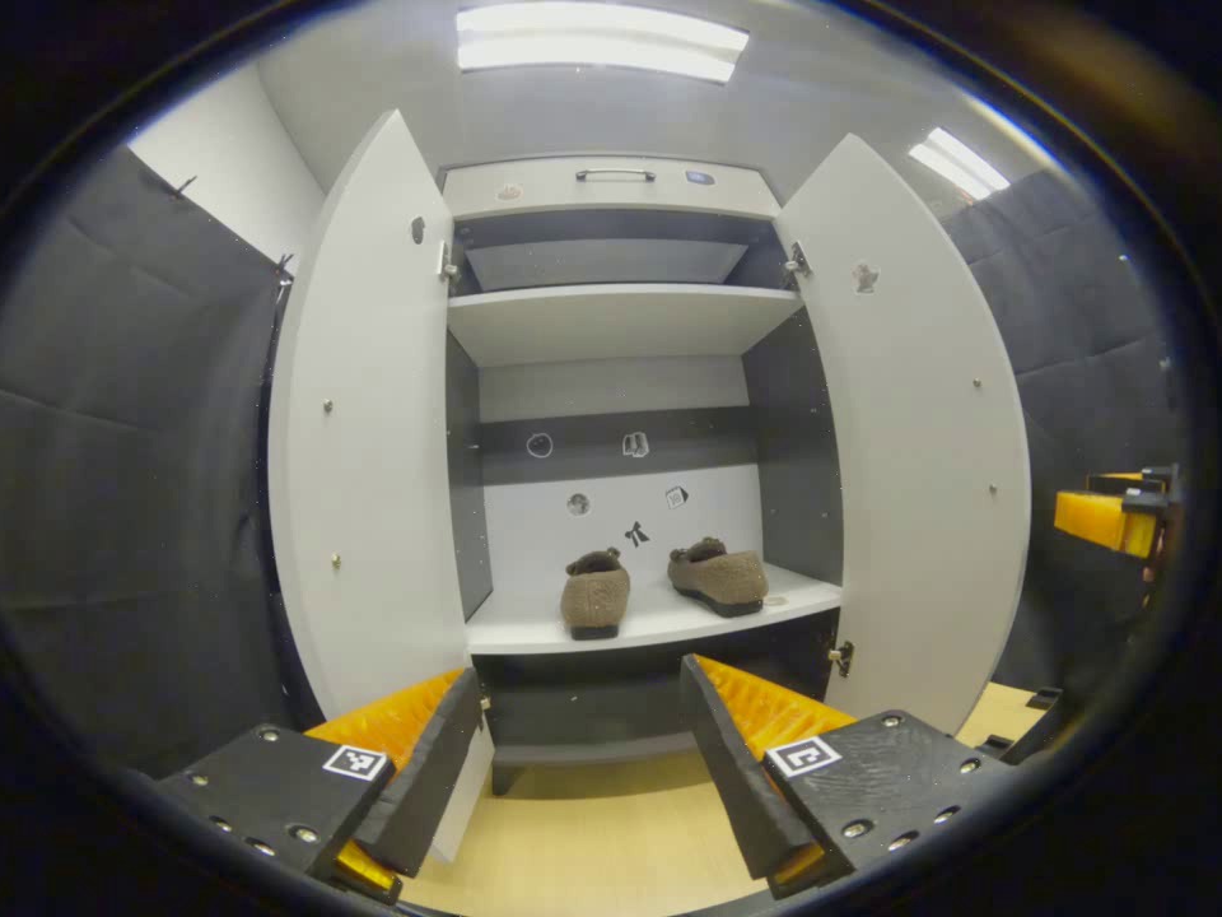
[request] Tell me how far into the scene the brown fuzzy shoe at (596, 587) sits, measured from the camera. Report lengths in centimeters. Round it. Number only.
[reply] 43
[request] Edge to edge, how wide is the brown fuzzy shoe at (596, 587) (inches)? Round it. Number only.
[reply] 3
